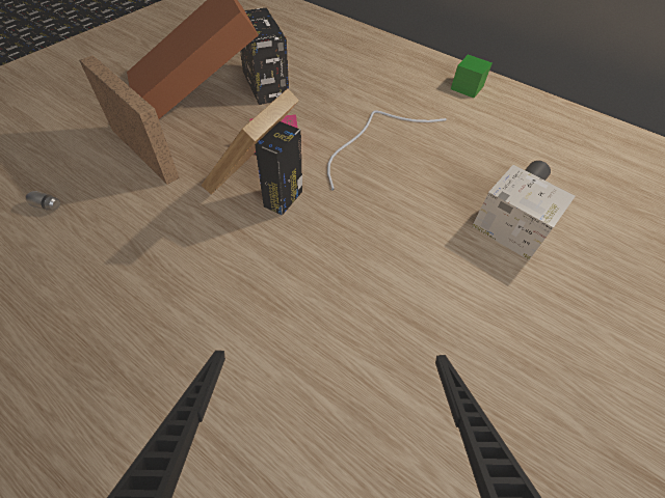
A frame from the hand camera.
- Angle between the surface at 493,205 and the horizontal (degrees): 90
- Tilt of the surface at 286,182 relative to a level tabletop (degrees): 90
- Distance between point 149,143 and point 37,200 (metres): 0.18
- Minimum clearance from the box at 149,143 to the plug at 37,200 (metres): 0.13
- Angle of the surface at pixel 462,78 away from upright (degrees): 0
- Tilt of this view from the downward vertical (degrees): 37
